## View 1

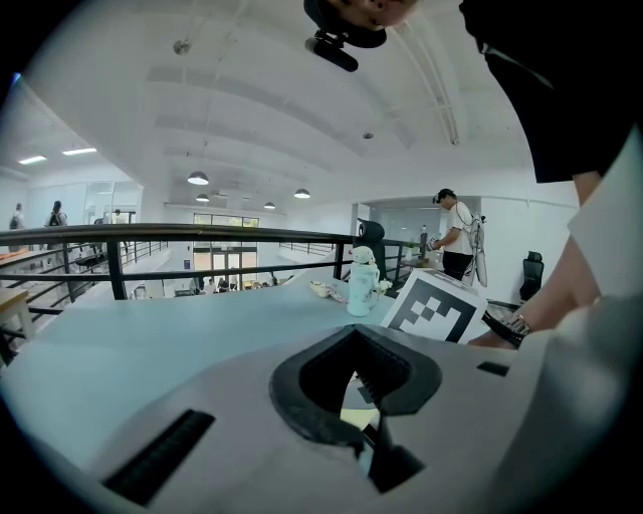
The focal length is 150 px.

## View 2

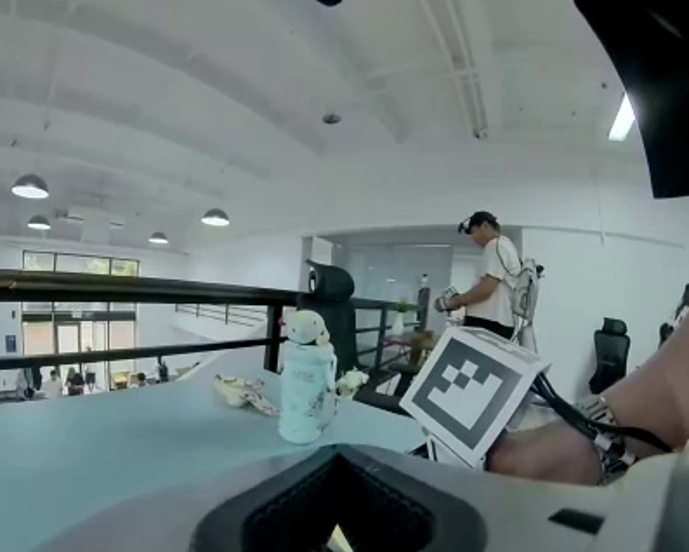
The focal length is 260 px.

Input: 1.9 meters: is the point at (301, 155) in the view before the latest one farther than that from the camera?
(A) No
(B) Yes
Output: (B) Yes
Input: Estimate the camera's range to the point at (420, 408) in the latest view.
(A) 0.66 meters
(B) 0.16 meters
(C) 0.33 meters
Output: (B) 0.16 meters
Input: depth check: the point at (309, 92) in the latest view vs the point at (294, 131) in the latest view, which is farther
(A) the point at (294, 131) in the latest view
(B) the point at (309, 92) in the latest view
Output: (A) the point at (294, 131) in the latest view
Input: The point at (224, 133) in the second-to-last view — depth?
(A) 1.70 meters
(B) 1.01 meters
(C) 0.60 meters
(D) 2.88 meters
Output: (D) 2.88 meters
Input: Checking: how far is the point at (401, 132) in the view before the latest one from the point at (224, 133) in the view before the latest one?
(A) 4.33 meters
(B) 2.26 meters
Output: (A) 4.33 meters
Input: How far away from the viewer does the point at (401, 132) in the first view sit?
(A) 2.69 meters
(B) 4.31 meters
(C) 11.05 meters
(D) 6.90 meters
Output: (A) 2.69 meters
